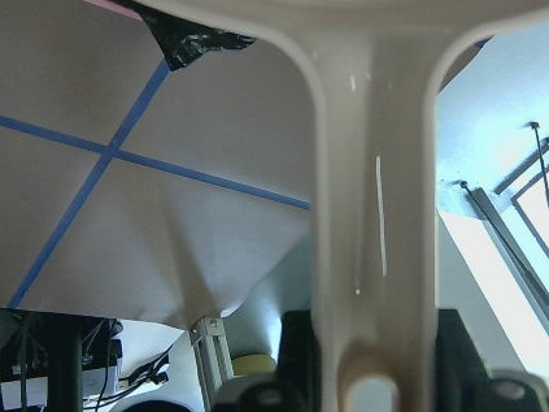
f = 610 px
the spot at column 16, row 87 distance to camera (cm)	45.2
extra depth of the spot at column 26, row 302 over the spot at column 53, row 199 (cm)	9.8
the spot at column 331, row 126 depth (cm)	14.7
the spot at column 18, row 69 distance to camera (cm)	44.1
the spot at column 7, row 334 z distance from camera (cm)	78.5
